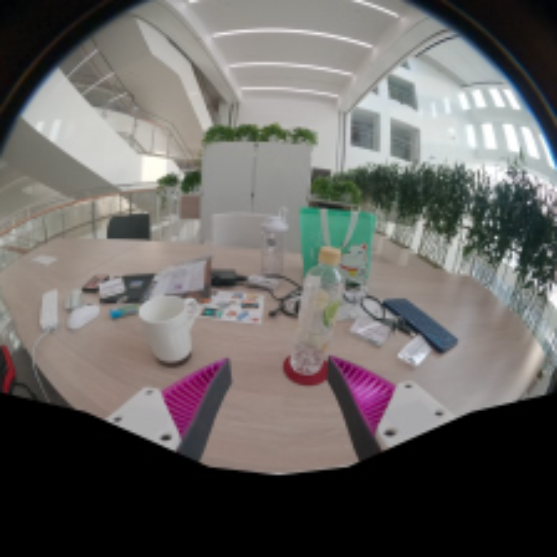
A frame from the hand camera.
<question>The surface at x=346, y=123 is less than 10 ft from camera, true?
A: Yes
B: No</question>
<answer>B: No</answer>
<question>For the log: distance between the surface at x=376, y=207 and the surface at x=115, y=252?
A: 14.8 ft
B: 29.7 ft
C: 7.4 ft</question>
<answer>A: 14.8 ft</answer>
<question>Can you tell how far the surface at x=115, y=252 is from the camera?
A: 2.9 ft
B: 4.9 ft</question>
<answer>A: 2.9 ft</answer>
